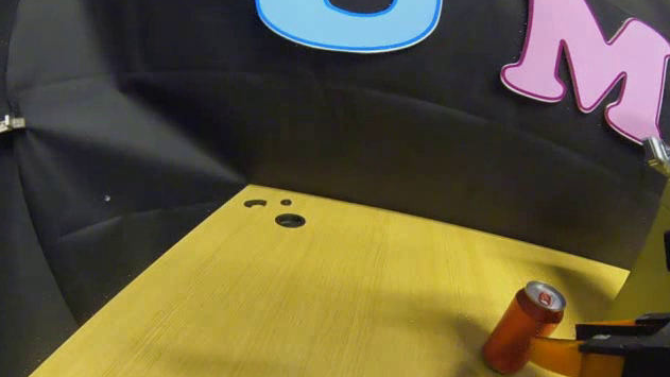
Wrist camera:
Does the point at (287,230) lie beyond 10 inches of the camera? (Y/N)
Y.
Calculate the distance from the point at (48,301) to the point at (269,204). A rough figure will do.
The distance separating the point at (48,301) and the point at (269,204) is roughly 22 inches.
Give me the depth of the point at (48,301). A rough figure will do.
The distance between the lens and the point at (48,301) is 19 inches.
Determine the distance from the point at (355,160) to the point at (112,348). A rough figure will do.
From the point at (355,160) to the point at (112,348) it is 20 inches.
Could you estimate how far the point at (49,250) is from the camera? A rough figure will do.
The point at (49,250) lies at roughly 20 inches from the camera.
Check: the point at (269,204) nearer than 40 inches to camera? (Y/N)
Y.
What's the distance to the point at (112,348) from the camera position? A rough figure will do.
The camera is separated from the point at (112,348) by 10 inches.
